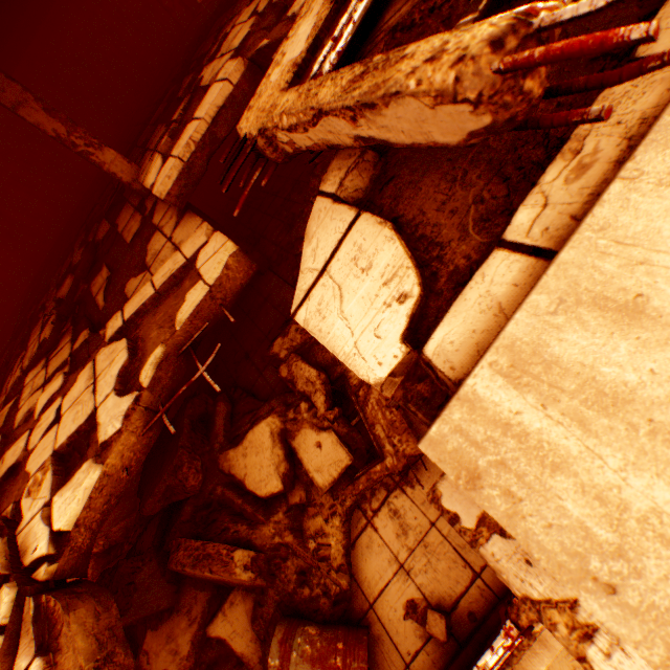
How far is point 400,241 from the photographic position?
116 cm

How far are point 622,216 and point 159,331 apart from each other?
4.02m

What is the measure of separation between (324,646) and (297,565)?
0.92 meters

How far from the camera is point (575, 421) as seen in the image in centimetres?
58

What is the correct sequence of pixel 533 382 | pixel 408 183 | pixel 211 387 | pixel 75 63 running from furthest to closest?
pixel 75 63
pixel 211 387
pixel 408 183
pixel 533 382

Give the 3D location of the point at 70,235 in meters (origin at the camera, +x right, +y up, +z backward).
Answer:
(-7.19, 2.72, -9.11)

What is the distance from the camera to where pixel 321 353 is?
16.6 feet

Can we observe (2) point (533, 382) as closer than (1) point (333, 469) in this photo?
Yes

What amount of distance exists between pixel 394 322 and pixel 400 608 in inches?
145

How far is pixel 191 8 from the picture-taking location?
10.8 m

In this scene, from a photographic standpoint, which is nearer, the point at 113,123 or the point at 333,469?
the point at 333,469

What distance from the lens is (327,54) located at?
1290 mm

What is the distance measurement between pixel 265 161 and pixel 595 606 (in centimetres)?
181

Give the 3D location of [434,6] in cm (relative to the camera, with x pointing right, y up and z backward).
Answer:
(37, 120, -122)

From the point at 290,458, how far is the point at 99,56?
43.6 ft

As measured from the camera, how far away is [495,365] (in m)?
0.69

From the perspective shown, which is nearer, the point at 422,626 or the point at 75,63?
the point at 422,626

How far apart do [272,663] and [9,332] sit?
36.2ft

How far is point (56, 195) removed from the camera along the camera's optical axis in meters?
11.0

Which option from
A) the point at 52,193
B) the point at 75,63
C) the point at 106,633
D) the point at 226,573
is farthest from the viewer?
the point at 52,193

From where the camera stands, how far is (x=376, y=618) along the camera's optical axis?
348 centimetres

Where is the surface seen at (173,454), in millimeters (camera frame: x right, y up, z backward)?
(-2180, -1616, -4516)

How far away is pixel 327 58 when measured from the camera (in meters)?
1.29
